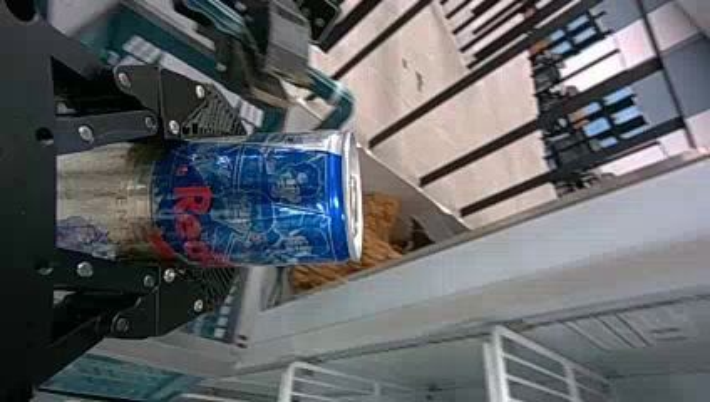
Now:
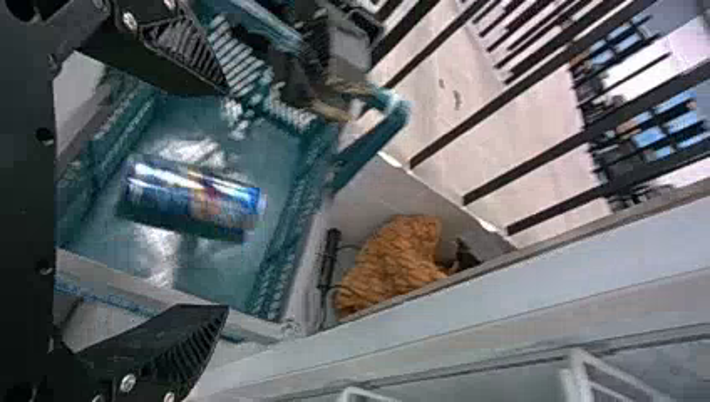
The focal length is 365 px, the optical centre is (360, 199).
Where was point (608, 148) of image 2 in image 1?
[560, 136]
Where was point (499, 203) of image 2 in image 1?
[454, 186]
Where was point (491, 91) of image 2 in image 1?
[454, 74]
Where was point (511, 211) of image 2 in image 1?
[465, 194]
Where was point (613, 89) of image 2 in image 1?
[568, 79]
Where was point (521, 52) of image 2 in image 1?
[485, 37]
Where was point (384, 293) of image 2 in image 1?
[339, 271]
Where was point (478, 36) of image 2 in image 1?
[444, 17]
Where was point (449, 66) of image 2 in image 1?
[413, 46]
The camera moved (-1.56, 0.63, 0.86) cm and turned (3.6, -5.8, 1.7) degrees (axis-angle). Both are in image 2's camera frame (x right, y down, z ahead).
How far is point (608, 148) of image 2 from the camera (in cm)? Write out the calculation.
In image 1: (560, 136)
Lens distortion: small
Without the rotation = (560, 136) rotated by (-3.6, 5.8, -1.7) degrees = (607, 149)
Parallax in x = 607 - 608 = -1 px, too small to triangulate
Depth ≈ 408.3 cm
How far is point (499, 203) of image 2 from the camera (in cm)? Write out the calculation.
In image 1: (454, 186)
Lens distortion: small
Without the rotation = (454, 186) rotated by (-3.6, 5.8, -1.7) degrees = (494, 205)
Parallax in x = 494 - 499 = -5 px, too small to triangulate
Depth ≈ 160.1 cm
